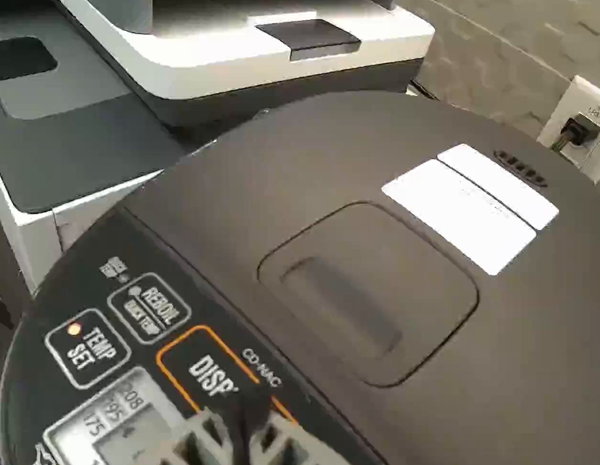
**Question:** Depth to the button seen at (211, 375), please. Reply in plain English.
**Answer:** 0.120 m.

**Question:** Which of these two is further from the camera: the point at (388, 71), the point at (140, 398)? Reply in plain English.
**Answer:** Probably the point at (388, 71).

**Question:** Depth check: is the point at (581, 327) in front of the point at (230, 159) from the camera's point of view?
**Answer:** Yes

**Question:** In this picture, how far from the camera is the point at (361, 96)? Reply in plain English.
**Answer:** Approximately 0.247 m.

